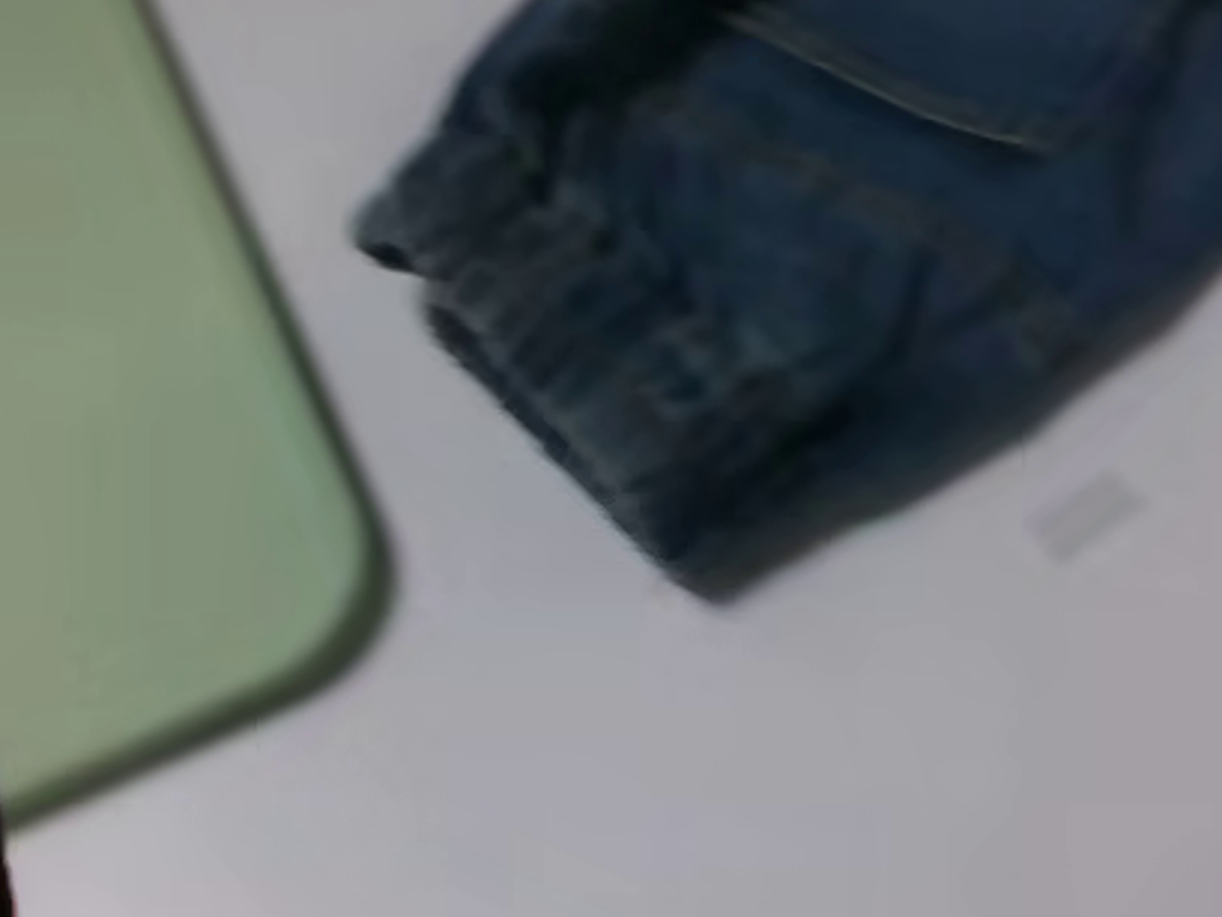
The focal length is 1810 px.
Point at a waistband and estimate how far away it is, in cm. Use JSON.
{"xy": [581, 330], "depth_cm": 44.3}
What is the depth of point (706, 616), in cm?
44.0
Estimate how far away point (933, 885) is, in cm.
40.6
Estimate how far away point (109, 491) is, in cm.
46.5
